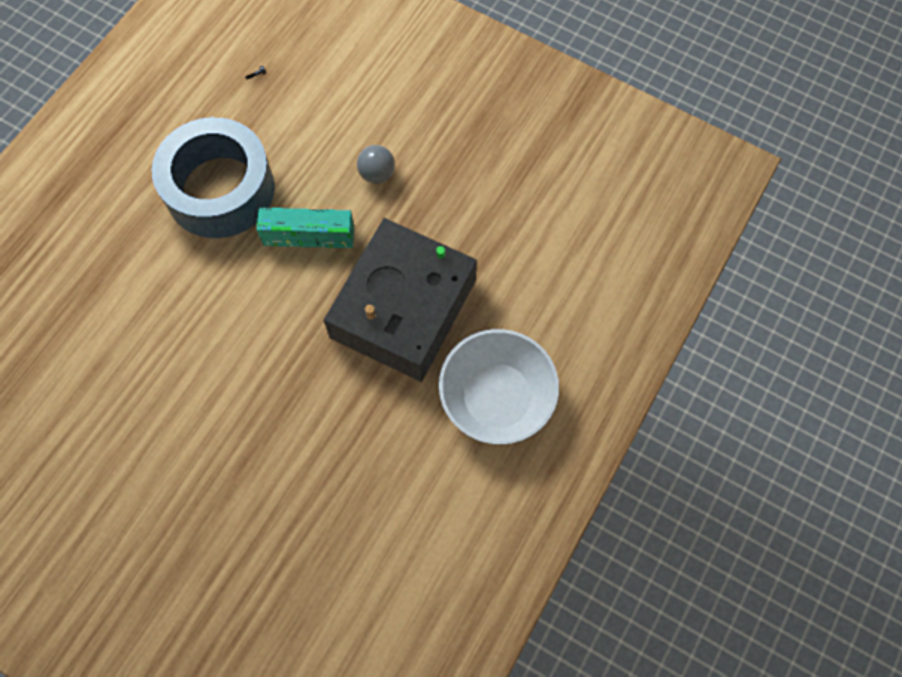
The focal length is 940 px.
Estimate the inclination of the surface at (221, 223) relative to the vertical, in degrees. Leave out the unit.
0
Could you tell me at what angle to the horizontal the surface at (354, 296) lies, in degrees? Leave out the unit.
0
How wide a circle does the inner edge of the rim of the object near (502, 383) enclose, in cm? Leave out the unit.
10
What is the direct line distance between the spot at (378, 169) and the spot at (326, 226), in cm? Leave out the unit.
8
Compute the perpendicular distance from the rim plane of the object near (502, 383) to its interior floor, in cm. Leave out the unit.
3
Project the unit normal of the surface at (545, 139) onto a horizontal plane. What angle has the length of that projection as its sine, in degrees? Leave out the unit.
0
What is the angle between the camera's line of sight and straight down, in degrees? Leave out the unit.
20
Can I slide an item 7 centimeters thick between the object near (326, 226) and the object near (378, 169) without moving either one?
No
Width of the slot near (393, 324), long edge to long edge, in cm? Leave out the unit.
1
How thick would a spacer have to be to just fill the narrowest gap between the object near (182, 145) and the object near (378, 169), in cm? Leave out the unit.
9
